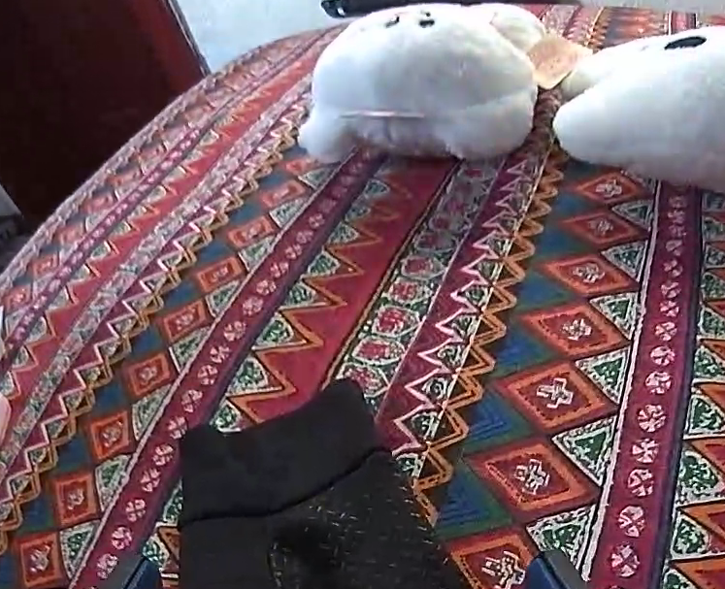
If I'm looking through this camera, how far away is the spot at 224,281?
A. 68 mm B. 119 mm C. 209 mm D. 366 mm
D. 366 mm
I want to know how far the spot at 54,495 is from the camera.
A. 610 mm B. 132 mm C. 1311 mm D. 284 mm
D. 284 mm
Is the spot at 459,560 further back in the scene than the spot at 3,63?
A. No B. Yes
A. No
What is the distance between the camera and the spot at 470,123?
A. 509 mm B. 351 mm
B. 351 mm
